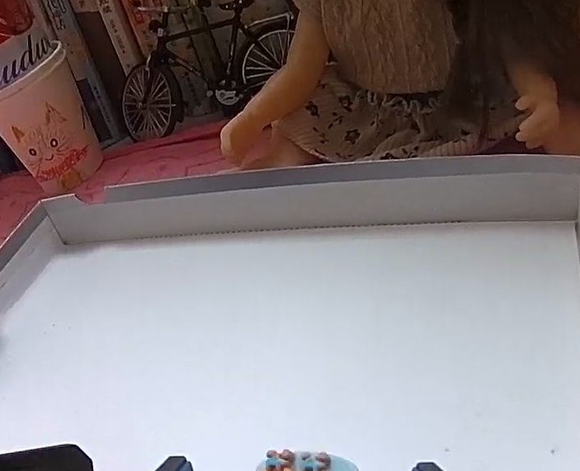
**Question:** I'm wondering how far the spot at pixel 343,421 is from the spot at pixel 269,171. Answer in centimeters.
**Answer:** Roughly 13.8 centimeters.

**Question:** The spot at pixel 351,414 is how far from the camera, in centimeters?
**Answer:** About 21.4 centimeters from the camera.

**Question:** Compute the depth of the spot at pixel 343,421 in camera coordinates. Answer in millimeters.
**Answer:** Around 213 millimeters.

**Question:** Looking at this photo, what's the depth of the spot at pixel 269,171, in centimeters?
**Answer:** About 30.5 centimeters from the camera.

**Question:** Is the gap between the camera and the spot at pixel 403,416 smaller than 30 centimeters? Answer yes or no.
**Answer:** Yes

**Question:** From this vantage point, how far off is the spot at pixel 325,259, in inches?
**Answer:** I'd say 11.4 inches.

